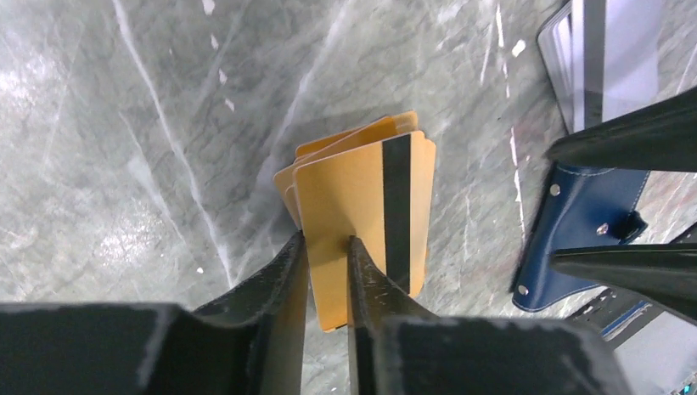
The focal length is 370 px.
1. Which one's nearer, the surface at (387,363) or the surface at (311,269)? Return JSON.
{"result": "surface at (387,363)"}
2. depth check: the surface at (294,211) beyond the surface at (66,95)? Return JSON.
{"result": true}
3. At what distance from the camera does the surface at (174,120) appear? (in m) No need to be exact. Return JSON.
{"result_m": 0.12}
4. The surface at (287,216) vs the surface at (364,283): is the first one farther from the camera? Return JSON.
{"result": true}
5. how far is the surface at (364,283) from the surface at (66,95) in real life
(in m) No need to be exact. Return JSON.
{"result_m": 0.10}
